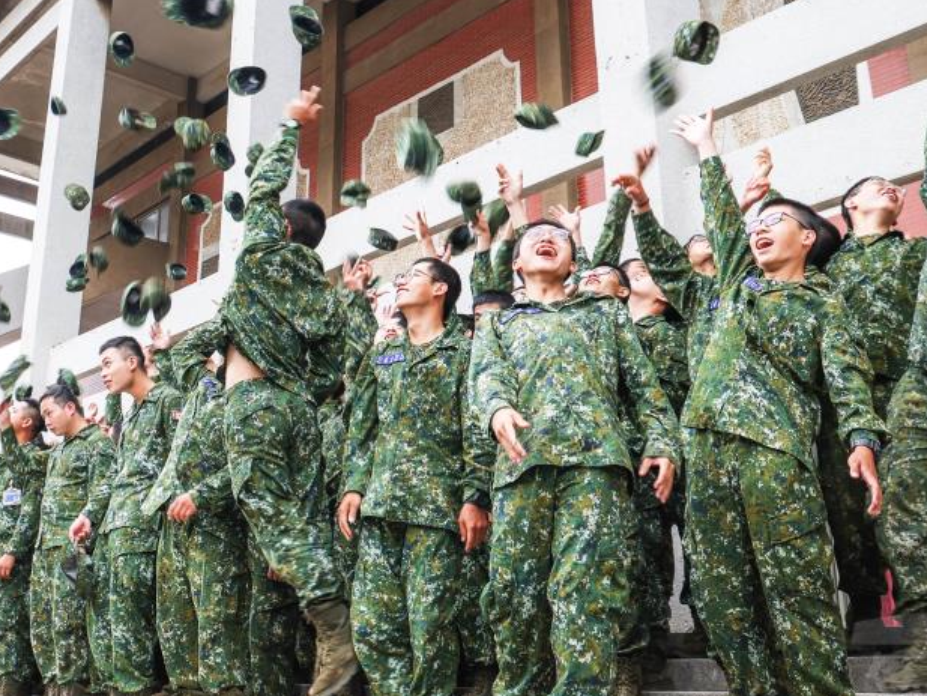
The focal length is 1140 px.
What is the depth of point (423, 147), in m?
6.230
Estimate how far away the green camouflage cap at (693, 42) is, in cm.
561.7
